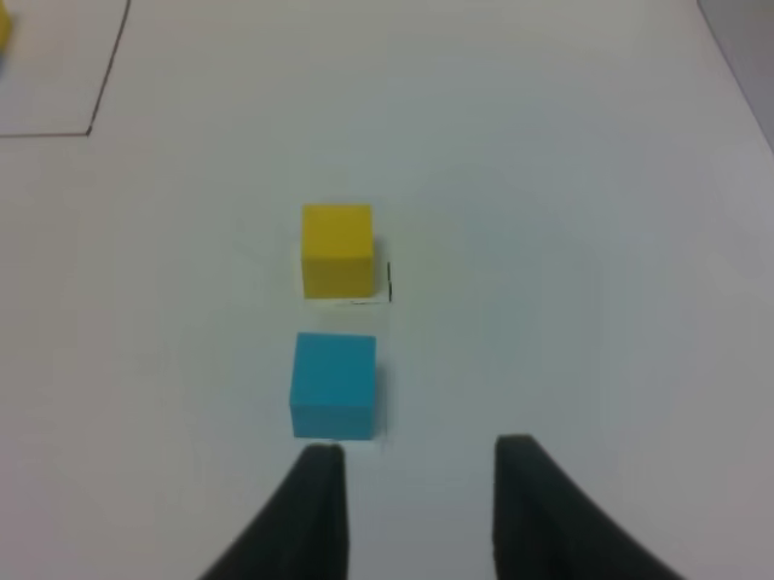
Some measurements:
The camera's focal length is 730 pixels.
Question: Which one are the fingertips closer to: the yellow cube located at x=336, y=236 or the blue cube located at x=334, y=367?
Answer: The blue cube

